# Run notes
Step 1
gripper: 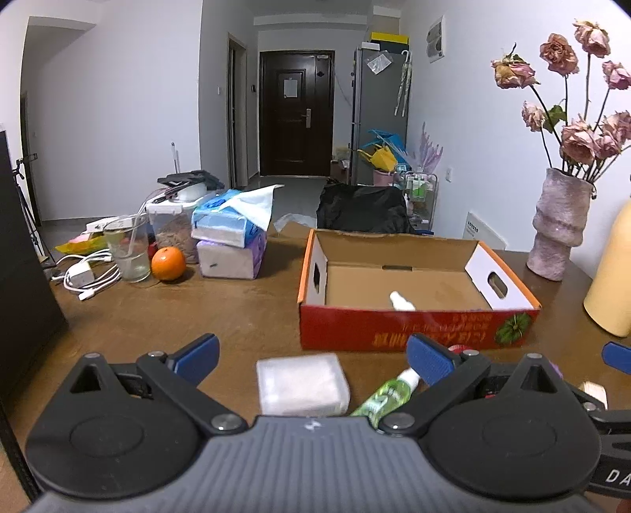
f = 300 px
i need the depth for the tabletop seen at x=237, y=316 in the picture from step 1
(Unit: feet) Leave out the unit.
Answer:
1.3
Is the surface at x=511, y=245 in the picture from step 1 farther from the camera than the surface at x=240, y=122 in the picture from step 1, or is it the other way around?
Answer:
surface at x=240, y=122 in the picture from step 1
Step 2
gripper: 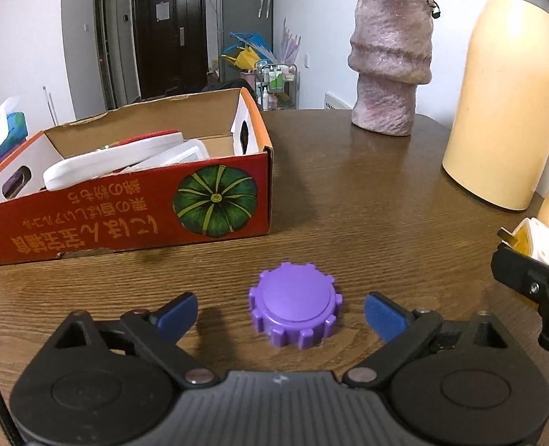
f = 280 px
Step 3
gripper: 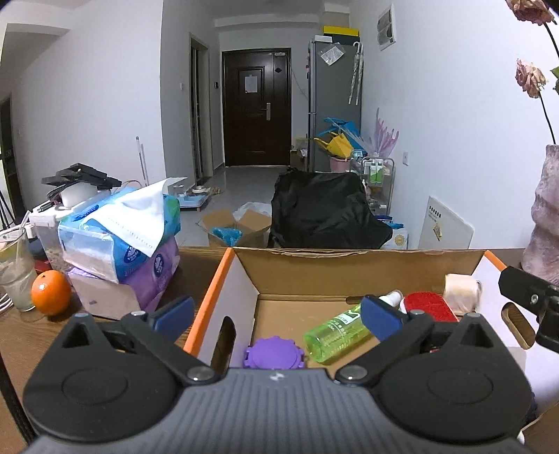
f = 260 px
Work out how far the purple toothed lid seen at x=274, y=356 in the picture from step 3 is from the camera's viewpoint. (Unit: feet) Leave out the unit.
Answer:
0.7
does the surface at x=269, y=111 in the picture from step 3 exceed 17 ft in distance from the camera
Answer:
no
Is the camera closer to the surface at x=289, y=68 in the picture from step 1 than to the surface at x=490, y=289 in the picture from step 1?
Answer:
no
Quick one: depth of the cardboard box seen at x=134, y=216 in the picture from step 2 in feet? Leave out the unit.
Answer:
0.6
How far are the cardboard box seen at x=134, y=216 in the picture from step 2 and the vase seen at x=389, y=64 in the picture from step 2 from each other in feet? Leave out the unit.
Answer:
1.2
